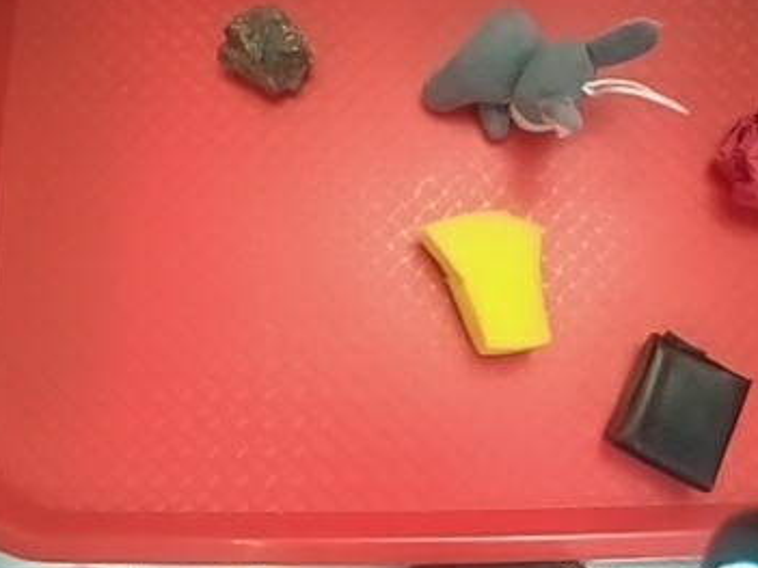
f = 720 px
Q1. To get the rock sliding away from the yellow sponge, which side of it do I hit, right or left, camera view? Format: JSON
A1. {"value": "right"}

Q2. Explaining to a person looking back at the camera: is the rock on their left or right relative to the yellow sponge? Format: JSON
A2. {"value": "right"}

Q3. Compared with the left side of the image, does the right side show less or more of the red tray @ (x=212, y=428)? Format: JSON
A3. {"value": "less"}

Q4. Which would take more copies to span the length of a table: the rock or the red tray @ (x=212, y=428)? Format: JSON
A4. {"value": "the rock"}

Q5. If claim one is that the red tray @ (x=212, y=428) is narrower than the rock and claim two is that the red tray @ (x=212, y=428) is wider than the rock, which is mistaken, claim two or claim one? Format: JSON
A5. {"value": "claim one"}

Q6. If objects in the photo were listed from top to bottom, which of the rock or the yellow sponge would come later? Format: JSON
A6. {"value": "the yellow sponge"}

